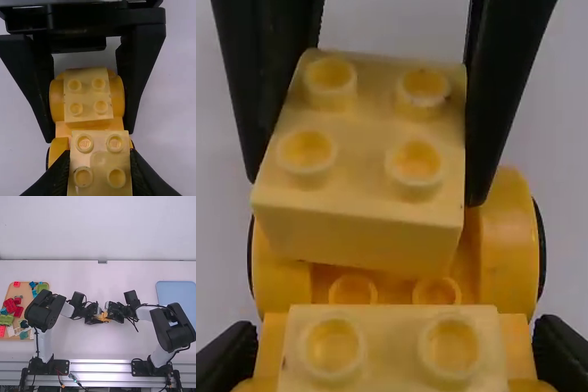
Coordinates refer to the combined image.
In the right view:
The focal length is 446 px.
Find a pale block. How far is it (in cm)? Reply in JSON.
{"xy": [361, 180], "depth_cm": 6.9}
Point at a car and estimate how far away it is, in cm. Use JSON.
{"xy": [510, 236], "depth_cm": 8.4}
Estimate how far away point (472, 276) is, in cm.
8.6
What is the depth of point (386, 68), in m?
0.081
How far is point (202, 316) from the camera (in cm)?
10.7
